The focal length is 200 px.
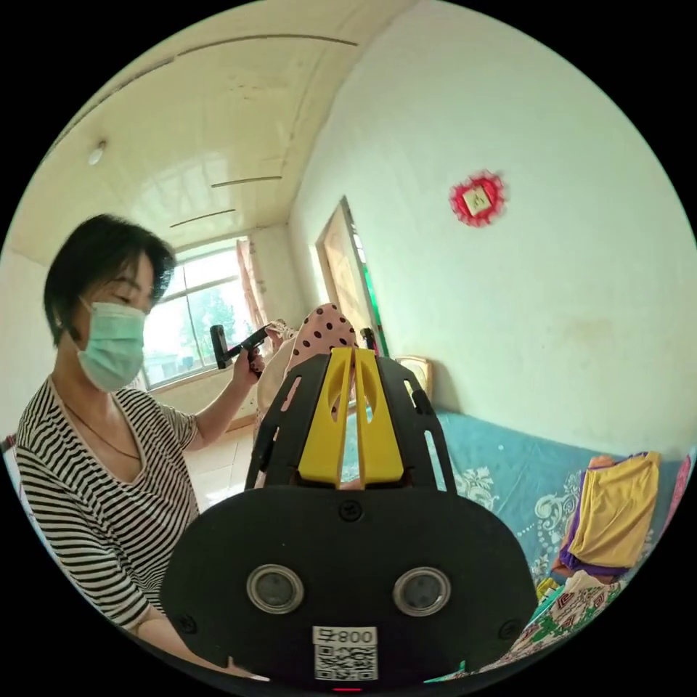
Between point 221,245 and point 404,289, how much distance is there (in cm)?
363.2

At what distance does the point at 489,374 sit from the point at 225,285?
13.273 ft

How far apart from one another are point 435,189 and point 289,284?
3.02 metres

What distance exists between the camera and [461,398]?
108.9cm

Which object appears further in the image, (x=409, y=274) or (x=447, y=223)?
(x=409, y=274)

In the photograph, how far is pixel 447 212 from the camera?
2.590 ft

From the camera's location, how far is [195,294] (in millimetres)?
3014

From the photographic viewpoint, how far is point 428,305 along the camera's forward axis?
113.3 centimetres

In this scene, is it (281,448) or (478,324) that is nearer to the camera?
(281,448)

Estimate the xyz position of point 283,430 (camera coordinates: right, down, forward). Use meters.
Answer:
(-0.025, 0.028, 0.070)

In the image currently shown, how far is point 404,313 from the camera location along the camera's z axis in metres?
1.35

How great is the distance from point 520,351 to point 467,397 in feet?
1.44

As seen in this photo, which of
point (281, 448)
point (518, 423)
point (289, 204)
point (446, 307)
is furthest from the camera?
point (289, 204)

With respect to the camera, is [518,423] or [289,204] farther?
[289,204]

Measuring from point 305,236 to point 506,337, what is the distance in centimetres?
287.4

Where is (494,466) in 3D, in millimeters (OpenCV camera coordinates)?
(594, 456, 639)

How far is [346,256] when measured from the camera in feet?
5.87

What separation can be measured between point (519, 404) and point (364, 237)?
154.4 centimetres

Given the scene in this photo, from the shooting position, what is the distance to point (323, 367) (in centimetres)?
10.0

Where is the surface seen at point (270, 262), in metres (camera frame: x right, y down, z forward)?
(-1.421, -1.645, 3.212)

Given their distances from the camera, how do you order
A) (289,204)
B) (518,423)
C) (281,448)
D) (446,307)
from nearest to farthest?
1. (281,448)
2. (518,423)
3. (446,307)
4. (289,204)

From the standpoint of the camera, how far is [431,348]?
121.6cm

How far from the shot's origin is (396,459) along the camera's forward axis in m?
0.06
